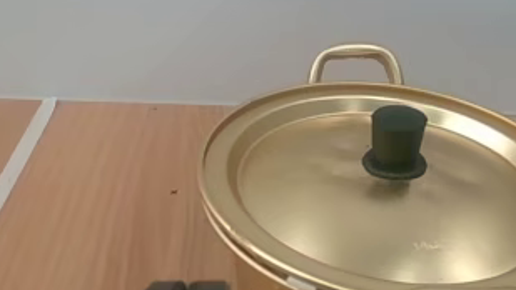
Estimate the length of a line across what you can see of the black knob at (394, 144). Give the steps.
Actual span ≈ 3.1 cm
Edge pixels: (394, 105), (394, 179)
Span in the image = 179 − 105 = 74 px
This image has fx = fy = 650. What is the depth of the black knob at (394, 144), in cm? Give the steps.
Distance = focal length × actual span / span in the image = 650 × 3.1 / 74 = 27.2 cm
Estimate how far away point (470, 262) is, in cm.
24.2
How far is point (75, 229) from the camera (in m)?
0.36
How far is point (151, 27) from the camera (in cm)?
46.6
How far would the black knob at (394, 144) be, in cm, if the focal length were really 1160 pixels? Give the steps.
Distance = focal length × actual span / span in the image = 1160 × 3.1 / 74 = 48.6 cm
